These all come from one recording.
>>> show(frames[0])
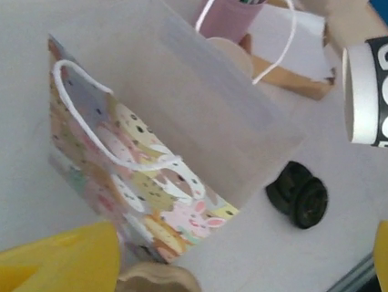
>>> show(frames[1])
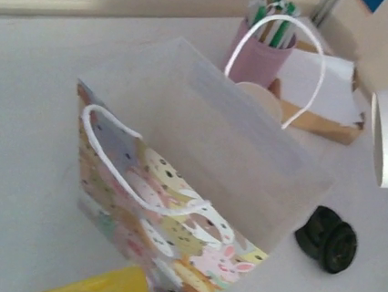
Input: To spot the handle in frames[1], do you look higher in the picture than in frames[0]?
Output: No.
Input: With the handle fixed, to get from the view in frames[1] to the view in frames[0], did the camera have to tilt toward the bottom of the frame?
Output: Yes.
